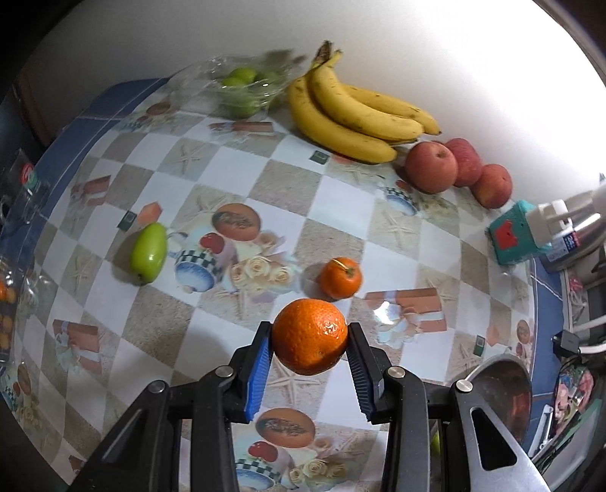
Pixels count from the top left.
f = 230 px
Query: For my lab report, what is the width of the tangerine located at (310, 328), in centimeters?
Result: 3.6 centimeters.
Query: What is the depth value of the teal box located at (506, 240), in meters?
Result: 0.253 meters.
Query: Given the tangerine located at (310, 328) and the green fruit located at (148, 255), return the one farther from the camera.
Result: The green fruit.
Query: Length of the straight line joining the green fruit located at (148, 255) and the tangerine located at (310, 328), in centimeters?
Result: 16.1 centimeters.
